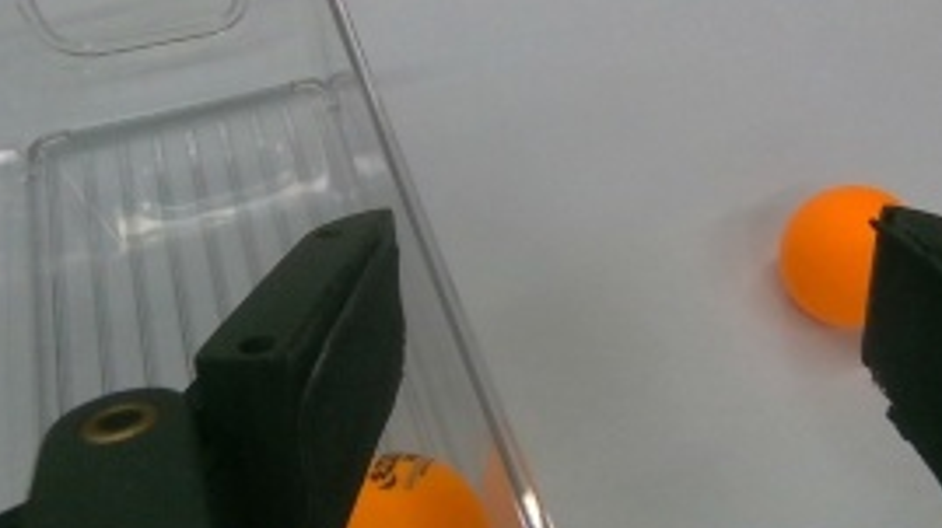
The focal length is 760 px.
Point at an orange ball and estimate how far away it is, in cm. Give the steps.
Location: (824, 257)
Edge pixels: (812, 315), (849, 188)
Size in pixels = √((849 − 812)² + (315 − 188)²) = 132 px
Real size ≈ 3.7 cm
Depth = focal length × real size / size in pixels = 760 × 3.7 / 132 = 21.3 cm
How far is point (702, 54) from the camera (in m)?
0.290
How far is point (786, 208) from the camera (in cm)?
25.0
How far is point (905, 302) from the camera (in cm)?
8.8
